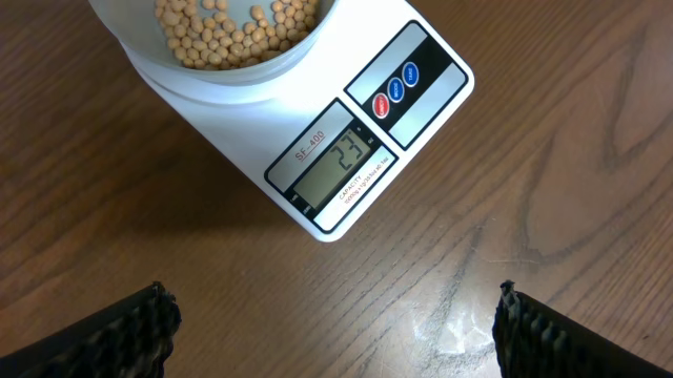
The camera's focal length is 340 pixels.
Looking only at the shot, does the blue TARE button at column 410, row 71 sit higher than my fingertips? Yes.
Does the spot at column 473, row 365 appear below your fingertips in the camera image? Yes.
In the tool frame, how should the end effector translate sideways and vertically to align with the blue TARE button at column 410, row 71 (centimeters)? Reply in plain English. Shift 4.6 cm right and 4.4 cm up.
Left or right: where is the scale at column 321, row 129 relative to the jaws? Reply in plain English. Left, as far as I can tell.
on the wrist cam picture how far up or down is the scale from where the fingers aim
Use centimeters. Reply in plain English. It's 1.2 cm up.
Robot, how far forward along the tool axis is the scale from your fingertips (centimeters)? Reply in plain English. 13.6 cm ahead.
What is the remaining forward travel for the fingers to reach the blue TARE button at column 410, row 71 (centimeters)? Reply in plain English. I'd say 16.1 cm.
